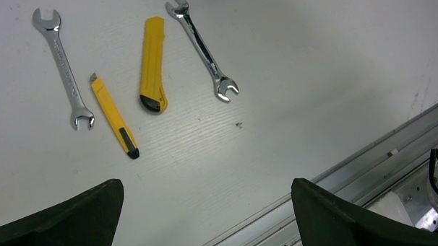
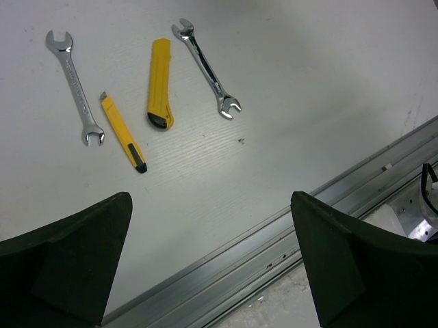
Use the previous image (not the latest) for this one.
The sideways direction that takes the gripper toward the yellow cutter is left.
